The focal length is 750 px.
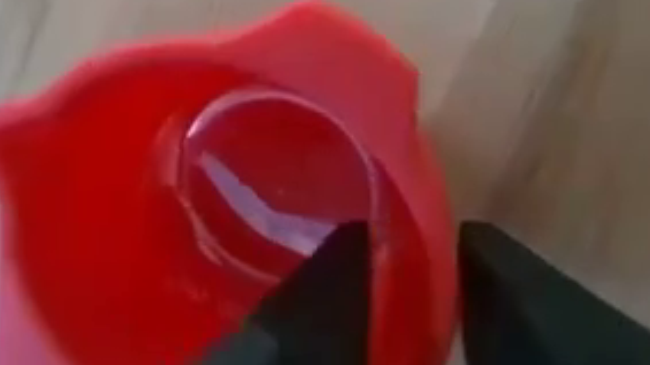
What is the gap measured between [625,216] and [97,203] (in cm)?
7.9

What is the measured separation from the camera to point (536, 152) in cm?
11.2

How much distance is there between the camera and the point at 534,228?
116 millimetres

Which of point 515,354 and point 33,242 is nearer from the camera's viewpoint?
point 515,354

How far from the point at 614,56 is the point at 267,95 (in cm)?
5.1

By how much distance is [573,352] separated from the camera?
0.223ft

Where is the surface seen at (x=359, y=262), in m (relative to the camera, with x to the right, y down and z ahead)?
(0.004, 0.010, 0.091)

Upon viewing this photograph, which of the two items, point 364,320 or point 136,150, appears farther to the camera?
point 136,150

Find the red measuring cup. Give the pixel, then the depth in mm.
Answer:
[217, 235], 121 mm

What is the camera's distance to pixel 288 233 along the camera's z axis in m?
0.120

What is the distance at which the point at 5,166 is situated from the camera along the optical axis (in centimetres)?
9.8

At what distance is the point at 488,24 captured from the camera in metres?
0.108

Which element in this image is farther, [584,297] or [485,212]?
[485,212]

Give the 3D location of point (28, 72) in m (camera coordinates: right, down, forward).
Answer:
(-0.050, -0.019, 0.126)

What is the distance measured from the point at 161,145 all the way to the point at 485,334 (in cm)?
5.6

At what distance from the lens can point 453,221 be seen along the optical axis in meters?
0.119

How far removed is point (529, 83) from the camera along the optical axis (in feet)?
0.359
